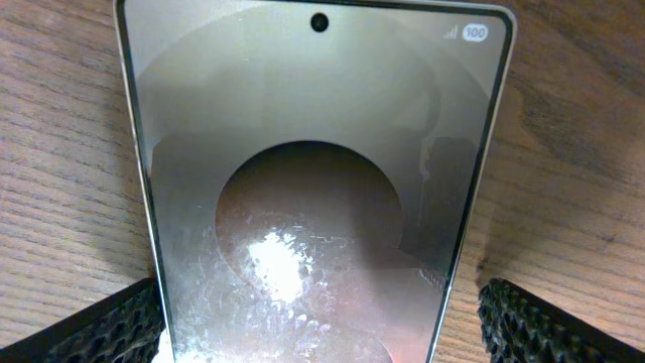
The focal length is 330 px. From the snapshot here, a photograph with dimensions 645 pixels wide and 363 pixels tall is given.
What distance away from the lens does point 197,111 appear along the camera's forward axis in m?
0.070

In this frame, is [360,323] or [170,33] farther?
[360,323]

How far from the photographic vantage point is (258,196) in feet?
0.258

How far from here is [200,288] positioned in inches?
3.44

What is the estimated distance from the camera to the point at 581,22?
7.3 cm

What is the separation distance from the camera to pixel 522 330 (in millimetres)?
76

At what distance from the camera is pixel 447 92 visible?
7.0 centimetres

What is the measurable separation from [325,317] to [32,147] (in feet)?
0.278

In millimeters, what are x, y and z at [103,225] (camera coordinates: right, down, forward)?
(-58, 11, 85)

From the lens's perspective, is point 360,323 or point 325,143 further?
point 360,323

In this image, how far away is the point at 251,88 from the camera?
2.66 inches

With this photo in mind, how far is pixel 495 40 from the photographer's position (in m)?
0.066

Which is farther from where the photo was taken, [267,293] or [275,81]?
[267,293]

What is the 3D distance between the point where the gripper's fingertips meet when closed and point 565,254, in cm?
7.5

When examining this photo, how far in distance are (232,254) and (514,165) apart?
3.05 inches

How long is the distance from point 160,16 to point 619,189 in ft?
0.400

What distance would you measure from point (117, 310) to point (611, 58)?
131mm

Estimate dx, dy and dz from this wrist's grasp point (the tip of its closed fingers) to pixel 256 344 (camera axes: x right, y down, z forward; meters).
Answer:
(-0.019, 0.014, 0.001)

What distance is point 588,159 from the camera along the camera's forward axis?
0.087 meters

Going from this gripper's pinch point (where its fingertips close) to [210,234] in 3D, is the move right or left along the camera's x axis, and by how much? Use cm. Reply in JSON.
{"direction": "left", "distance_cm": 2.8}

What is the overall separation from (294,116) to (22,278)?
8.9 cm

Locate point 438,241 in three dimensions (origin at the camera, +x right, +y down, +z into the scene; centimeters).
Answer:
(3.0, 1.5, 8.4)

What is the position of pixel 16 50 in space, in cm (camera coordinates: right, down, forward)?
(-6.5, -2.8, 6.8)
